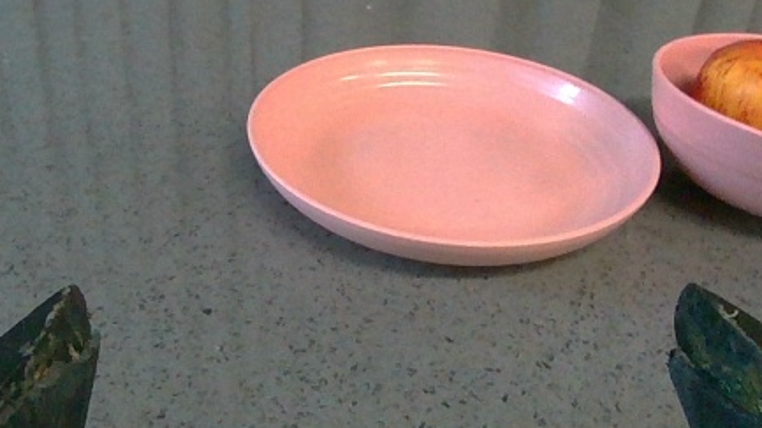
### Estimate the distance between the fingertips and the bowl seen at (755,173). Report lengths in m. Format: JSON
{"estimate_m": 0.251}

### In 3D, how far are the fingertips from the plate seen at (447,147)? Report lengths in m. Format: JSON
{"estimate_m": 0.275}

